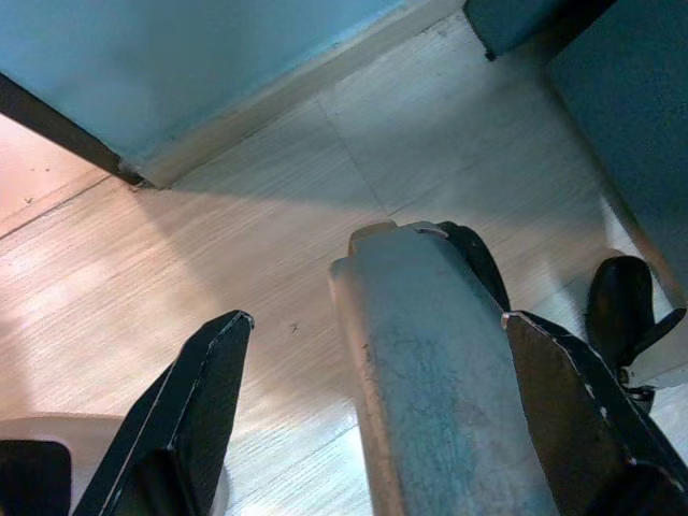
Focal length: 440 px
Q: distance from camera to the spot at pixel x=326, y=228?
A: about 0.565 meters
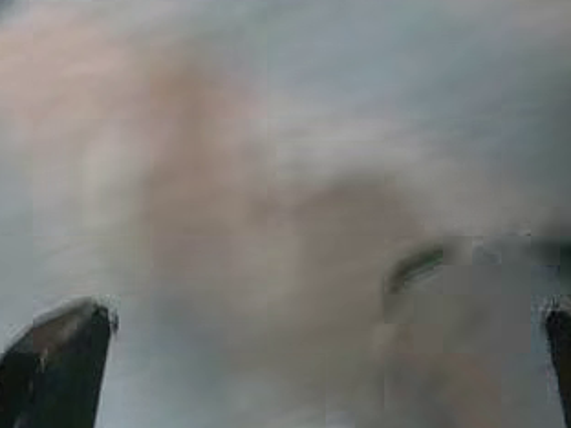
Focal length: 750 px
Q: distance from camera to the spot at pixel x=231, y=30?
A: about 0.536 meters
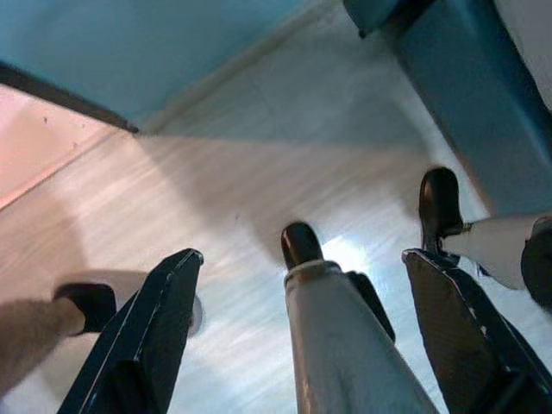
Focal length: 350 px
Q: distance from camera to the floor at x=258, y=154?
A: about 0.631 meters
